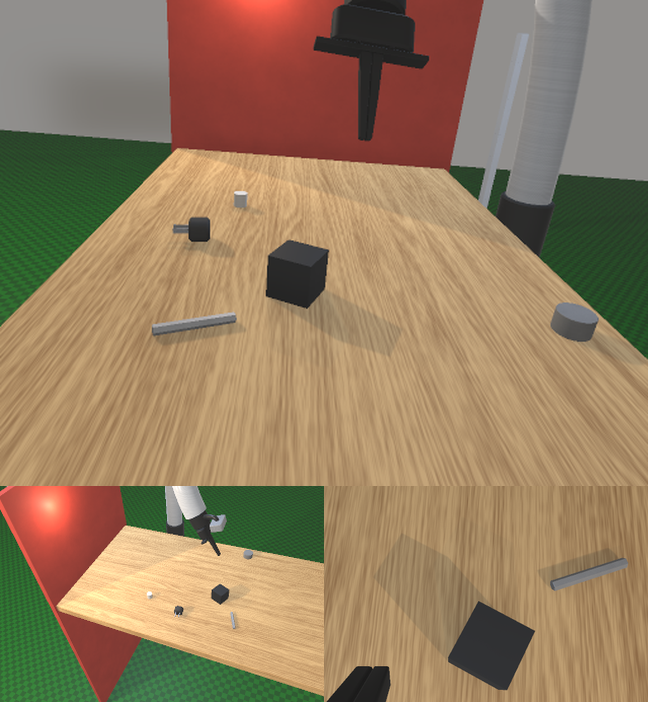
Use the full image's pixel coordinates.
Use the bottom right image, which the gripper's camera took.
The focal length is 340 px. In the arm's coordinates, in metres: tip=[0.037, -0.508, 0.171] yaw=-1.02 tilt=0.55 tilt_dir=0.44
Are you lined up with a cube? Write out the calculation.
Cube: at (491, 646)
Going straight down, the gripper lands at: (415, 681)
Offset right in the image: about 0.057 m
Offset up in the image: about 0.022 m
Image right, in the arm's axes = (cos(yaw), sin(yaw)) = (cos(-1.02), sin(-1.02)) = (0.523, -0.852)
Image up, in the arm's axes = (-sin(yaw), cos(yaw)) = (0.852, 0.523)
Move = offset right * image right + offset up * image up = 0.057 * (0.523, -0.852) + 0.022 * (0.852, 0.523) = (0.049, -0.037) m
Goal = tip + move = (0.037, -0.508) + (0.049, -0.037) = (0.086, -0.545) m
Length of the move = sqrt(0.049^2 + (-0.037)^2) = 0.061 m
Lined up (within 0.02 m)? 0.061 >= 0.02, so no
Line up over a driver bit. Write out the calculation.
Driver bit: at (589, 574)
Going straight down, the gripper lands at: (415, 681)
Offset right in the image: about 0.149 m
Offset up in the image: about 0.090 m
Image right, in the arm's axes = (cos(yaw), sin(yaw)) = (cos(-1.02), sin(-1.02)) = (0.523, -0.852)
Image up, in the arm's axes = (-sin(yaw), cos(yaw)) = (0.852, 0.523)
Move = offset right * image right + offset up * image up = 0.149 * (0.523, -0.852) + 0.090 * (0.852, 0.523) = (0.155, -0.080) m
Goal = tip + move = (0.037, -0.508) + (0.155, -0.080) = (0.192, -0.588) m
Length of the move = sqrt(0.155^2 + (-0.080)^2) = 0.174 m
Already lined up (within 0.02 m)? 0.174 >= 0.02, so no
